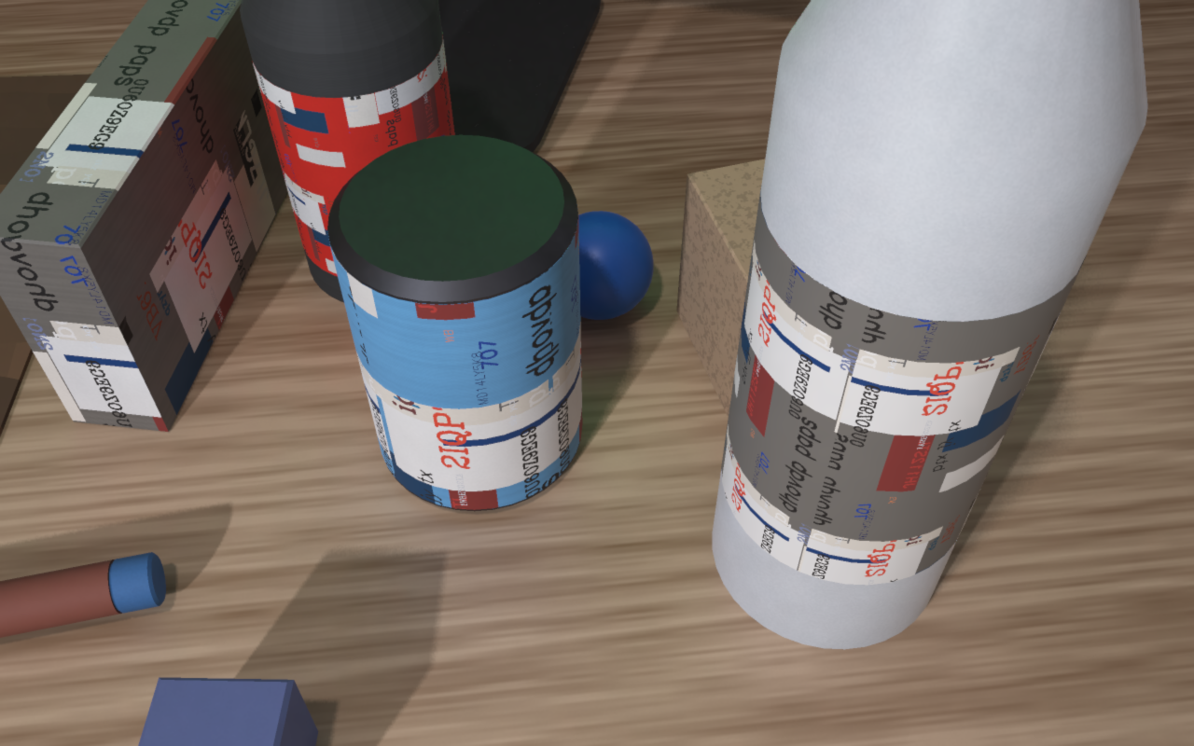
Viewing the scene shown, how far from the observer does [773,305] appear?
26.2 centimetres

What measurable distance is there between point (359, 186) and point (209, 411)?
13.3 cm

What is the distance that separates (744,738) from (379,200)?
7.64 inches

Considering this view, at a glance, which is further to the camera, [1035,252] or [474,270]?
[474,270]

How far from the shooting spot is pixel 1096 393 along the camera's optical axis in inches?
16.42

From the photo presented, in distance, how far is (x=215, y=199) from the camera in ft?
1.39

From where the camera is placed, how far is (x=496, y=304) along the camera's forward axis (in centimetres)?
30.5

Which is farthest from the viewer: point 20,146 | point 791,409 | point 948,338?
point 20,146

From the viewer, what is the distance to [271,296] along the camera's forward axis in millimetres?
452

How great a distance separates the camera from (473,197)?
0.32 metres

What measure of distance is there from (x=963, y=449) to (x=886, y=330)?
5.2 centimetres

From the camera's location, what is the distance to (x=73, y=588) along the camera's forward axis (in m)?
0.34

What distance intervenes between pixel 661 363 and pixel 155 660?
0.21 meters

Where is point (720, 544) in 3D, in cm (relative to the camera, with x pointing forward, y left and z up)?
(35.5, -4.0, -5.6)

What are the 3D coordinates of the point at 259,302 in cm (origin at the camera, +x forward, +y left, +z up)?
(45.0, 13.9, 2.9)

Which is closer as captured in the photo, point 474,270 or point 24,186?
point 474,270

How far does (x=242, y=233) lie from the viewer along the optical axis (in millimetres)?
451
